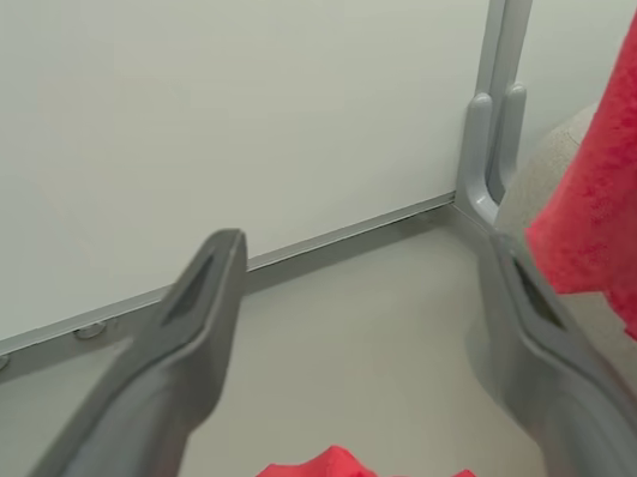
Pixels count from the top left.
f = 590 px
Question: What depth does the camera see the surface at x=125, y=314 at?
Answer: 77.5 cm

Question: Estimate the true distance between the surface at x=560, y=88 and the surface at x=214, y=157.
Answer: 56.4 cm

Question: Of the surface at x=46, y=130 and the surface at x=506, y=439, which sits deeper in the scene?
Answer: the surface at x=506, y=439

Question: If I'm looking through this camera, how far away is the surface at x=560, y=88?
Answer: 88.3 cm

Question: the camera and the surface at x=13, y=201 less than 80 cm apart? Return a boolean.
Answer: true

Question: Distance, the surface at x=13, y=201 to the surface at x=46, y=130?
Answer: 8.0 cm

